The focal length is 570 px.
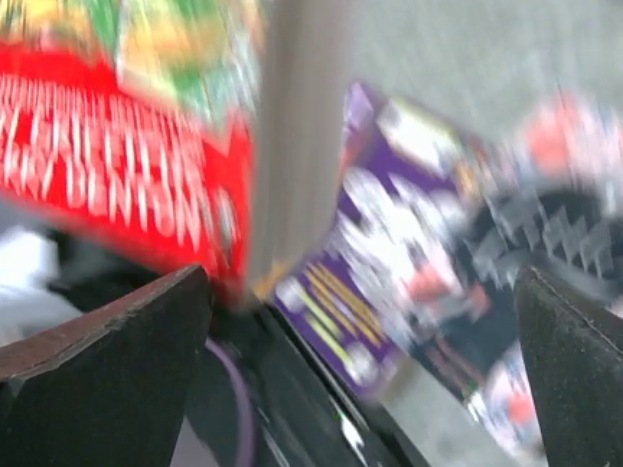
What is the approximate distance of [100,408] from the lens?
0.100 meters

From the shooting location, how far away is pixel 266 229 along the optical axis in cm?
15.4

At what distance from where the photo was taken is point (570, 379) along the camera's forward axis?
0.340ft

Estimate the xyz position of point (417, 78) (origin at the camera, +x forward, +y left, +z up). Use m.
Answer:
(0.473, -0.091, 0.133)

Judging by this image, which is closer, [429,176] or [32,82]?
[32,82]

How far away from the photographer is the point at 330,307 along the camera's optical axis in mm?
441

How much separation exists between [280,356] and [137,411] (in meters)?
0.377

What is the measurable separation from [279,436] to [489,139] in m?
0.287

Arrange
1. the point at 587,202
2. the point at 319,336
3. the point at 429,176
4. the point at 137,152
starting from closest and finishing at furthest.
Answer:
the point at 137,152
the point at 587,202
the point at 429,176
the point at 319,336

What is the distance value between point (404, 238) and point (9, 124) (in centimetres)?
28.5

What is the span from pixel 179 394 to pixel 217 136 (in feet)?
0.202

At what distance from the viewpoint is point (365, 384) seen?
1.323 feet

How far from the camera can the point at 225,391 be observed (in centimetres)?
50.8

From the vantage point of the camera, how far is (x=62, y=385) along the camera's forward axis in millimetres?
89

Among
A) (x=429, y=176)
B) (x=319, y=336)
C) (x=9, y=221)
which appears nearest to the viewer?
(x=429, y=176)

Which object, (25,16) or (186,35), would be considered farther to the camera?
(25,16)

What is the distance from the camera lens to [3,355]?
0.309 ft

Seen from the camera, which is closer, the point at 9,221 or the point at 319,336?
the point at 319,336

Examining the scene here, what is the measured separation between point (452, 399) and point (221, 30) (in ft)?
1.053

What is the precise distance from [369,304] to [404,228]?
62 millimetres

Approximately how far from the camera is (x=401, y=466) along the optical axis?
0.397m

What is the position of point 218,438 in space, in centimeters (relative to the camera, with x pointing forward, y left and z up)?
(50.2, 7.8, -17.5)

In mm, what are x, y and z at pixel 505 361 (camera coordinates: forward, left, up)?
(334, -117, -77)
